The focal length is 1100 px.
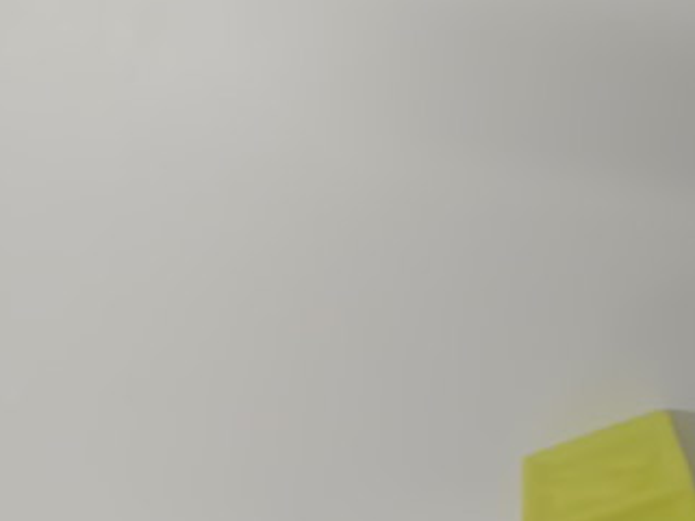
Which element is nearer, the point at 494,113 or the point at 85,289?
the point at 494,113

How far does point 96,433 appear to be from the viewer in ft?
1.30

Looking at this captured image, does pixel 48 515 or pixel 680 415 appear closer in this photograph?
pixel 680 415

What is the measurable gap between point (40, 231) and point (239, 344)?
7.4cm

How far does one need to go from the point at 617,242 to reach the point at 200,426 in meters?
0.16

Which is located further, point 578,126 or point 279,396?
point 279,396

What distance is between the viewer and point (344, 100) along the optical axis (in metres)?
0.35

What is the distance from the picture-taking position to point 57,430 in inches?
15.63

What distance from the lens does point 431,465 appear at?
381mm

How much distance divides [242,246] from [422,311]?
63mm

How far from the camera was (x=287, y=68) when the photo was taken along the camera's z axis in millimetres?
354

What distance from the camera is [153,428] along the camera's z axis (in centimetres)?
39.2

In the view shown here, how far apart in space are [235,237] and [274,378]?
51 millimetres

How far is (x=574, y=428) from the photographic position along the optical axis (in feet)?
1.21

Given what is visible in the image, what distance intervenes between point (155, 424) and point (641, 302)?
173mm

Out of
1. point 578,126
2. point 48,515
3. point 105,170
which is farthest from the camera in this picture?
point 48,515

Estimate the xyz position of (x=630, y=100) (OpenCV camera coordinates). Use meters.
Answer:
(0.089, -0.050, 0.340)

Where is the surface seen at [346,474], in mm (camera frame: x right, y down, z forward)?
(0, 75, 386)

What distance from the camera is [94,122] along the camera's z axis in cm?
36.8

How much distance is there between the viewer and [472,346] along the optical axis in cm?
36.8

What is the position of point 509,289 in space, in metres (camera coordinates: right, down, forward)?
(0.053, 0.010, 0.361)

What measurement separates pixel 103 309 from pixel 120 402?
0.111ft

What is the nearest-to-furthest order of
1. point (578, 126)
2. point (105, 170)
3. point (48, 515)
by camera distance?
1. point (578, 126)
2. point (105, 170)
3. point (48, 515)
